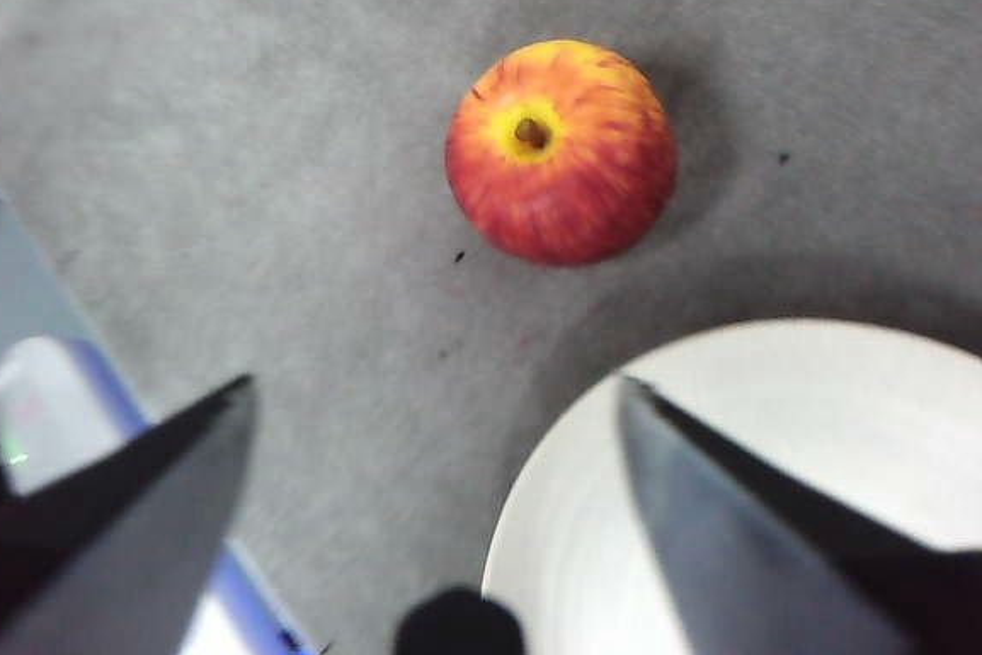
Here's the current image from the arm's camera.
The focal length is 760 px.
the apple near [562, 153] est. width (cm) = 7
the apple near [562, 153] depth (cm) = 22
